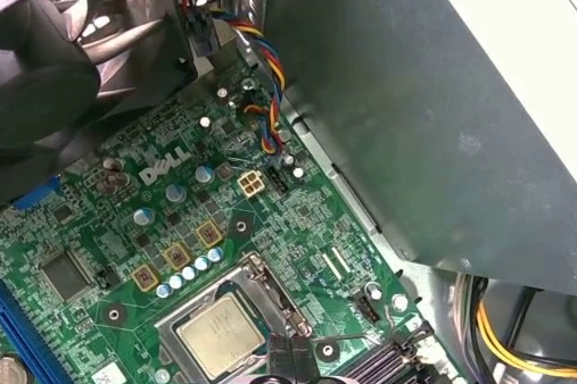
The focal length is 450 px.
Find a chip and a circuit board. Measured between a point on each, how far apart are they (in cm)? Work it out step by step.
Chip: pixel (62, 270), depth ≈ 21.7 cm
Circuit board: pixel (102, 263), depth ≈ 22.0 cm
Gap across the image ≈ 1.9 cm
Depth gap = 22.0 - 21.7 = 0.3 cm
Total distance = √(gap across the image² + depth gap²) = √(1.9² + 0.3²) = 1.9 cm
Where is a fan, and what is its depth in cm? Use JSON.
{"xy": [11, 103], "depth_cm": 11.3}
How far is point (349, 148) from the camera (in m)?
0.20
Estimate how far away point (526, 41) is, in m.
0.09
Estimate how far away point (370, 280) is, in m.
0.23
